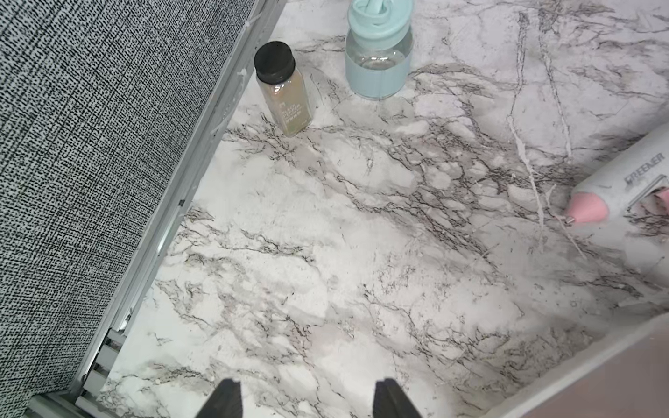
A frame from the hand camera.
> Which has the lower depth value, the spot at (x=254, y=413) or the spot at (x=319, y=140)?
The spot at (x=254, y=413)
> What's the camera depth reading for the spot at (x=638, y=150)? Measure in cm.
34.1 cm
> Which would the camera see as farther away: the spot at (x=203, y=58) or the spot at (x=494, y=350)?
The spot at (x=203, y=58)
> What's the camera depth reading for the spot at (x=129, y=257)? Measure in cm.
40.5 cm
